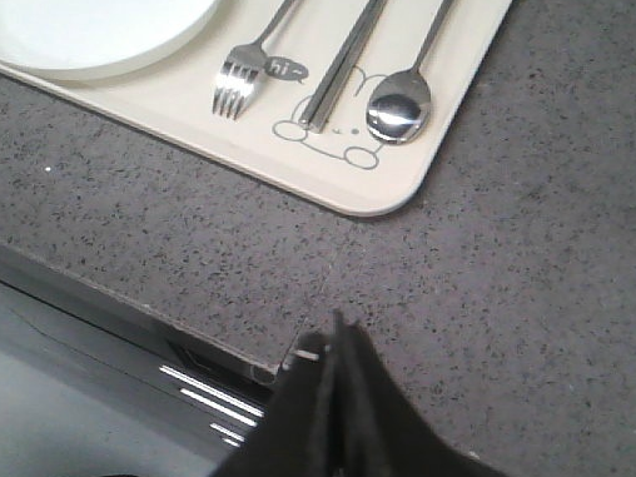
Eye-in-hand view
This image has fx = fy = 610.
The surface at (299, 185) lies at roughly 34.1 cm from the camera.
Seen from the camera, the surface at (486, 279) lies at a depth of 31.8 cm.
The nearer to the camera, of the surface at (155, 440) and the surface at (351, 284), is the surface at (351, 284).
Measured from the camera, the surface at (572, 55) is 38.8 cm away.
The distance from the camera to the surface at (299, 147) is 36.2 cm.
